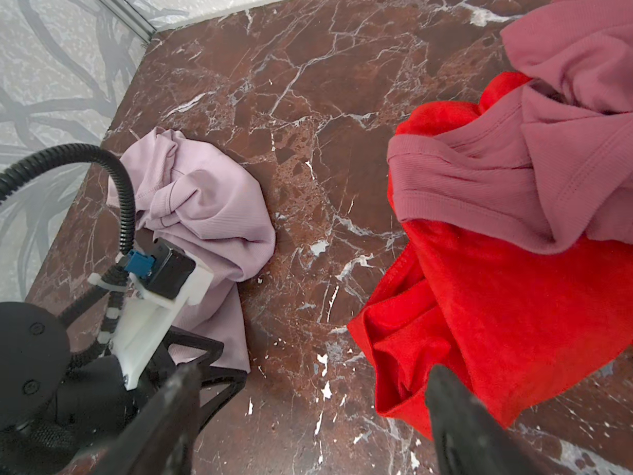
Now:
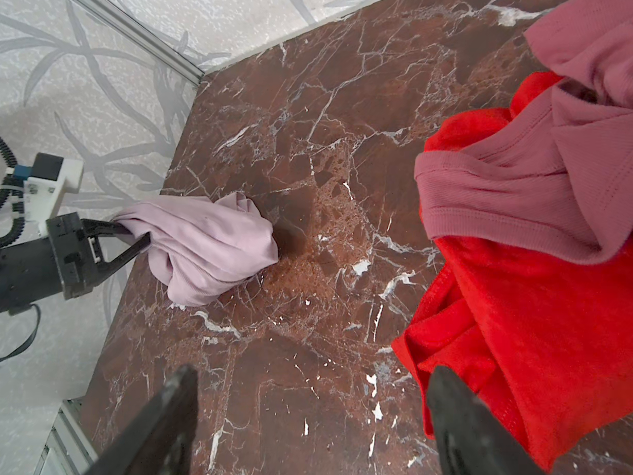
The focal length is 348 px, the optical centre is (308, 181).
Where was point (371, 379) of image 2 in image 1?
[322, 359]
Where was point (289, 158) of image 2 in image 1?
[248, 131]
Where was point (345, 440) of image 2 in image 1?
[291, 419]
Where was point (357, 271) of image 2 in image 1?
[314, 251]
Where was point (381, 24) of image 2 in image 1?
[355, 5]
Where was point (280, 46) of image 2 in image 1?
[246, 12]
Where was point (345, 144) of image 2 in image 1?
[310, 123]
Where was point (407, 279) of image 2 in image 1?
[364, 261]
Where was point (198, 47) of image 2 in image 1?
[151, 0]
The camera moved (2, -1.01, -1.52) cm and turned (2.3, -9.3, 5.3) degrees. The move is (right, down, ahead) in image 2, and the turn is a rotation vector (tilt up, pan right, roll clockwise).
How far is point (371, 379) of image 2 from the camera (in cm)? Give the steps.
In image 1: (322, 359)
Lens distortion: small, but non-square pixels can throw off triangulation
Depth ≈ 32.2 cm
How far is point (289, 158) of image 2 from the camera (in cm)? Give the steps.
In image 1: (248, 131)
Lens distortion: small
Corrected for the turn = (248, 131) rotated by (-2.3, 9.3, -5.3) degrees = (302, 149)
Disparity in x = 302 - 289 = 13 px
Pixels from centre = 302 - 308 = -6 px
Depth = (focal length · move right - pixels from centre · move ahead) / disparity = (348 · 2 - (-6) · (-1.52)) / 13 = (696 - 9.12) / 13 = 686.88 / 13 = 52.8 cm
